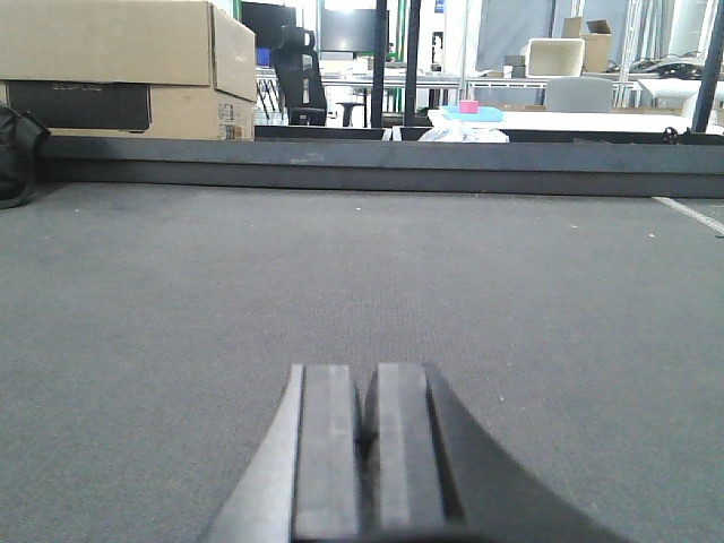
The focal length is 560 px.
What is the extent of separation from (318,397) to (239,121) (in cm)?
98.4

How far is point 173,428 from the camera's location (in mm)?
357

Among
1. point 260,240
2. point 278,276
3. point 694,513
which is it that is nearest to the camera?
point 694,513

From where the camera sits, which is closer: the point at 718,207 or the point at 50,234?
the point at 50,234

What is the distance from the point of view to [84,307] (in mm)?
516

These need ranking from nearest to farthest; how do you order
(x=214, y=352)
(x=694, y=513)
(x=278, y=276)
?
1. (x=694, y=513)
2. (x=214, y=352)
3. (x=278, y=276)

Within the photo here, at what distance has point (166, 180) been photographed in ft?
3.074

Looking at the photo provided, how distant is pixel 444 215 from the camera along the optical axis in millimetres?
796

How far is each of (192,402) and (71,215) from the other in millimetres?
507

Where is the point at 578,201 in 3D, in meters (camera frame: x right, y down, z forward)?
(0.334, -0.079, 0.865)

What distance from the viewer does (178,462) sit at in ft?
1.078

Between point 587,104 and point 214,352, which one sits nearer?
point 214,352

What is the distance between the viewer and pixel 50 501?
29.9cm

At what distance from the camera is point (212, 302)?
0.527 m

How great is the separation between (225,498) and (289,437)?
24.4 centimetres

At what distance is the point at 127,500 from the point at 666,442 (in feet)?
1.043

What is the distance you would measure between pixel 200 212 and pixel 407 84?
1.553 metres

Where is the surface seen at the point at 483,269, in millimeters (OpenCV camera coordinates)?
(134, 18, 612)

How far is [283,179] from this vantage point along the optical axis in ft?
3.024

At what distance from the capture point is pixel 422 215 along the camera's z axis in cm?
79.5

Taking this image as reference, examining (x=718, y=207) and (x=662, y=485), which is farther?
(x=718, y=207)

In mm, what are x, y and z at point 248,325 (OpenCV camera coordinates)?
(-98, 62, 486)

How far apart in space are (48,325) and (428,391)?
1.555 ft
